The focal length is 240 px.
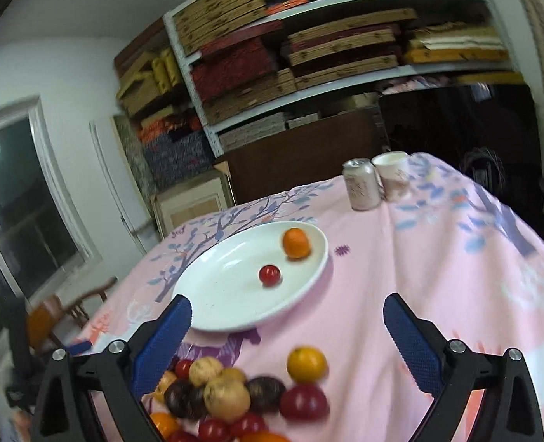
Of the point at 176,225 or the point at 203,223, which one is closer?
the point at 203,223

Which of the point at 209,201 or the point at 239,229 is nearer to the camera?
the point at 239,229

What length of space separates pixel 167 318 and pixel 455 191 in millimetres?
457

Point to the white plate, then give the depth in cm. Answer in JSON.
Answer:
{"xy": [225, 298], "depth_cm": 34.8}

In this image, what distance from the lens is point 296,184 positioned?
123.9cm

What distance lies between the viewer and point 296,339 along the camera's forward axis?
0.791ft

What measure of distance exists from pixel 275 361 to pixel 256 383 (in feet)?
0.140

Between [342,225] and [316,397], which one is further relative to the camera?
[342,225]

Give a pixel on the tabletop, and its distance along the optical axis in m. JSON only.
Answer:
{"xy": [461, 282], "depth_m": 0.191}

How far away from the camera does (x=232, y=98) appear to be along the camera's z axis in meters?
1.155

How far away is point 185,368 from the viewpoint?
0.730 feet

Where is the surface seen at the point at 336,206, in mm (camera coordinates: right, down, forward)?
(138, -32, 503)

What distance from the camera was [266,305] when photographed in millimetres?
301

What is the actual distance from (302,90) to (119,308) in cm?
117.0

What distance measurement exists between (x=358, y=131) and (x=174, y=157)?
117.8 cm

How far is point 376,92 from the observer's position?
3.516 feet

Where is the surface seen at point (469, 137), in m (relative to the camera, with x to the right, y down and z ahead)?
(0.939, -0.417, 0.806)

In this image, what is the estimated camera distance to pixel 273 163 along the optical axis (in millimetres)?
1242

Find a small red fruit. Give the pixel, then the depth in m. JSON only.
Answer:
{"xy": [269, 274], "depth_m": 0.325}

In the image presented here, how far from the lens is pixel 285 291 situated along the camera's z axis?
1.022ft

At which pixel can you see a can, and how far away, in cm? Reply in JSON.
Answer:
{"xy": [360, 189], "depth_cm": 42.5}
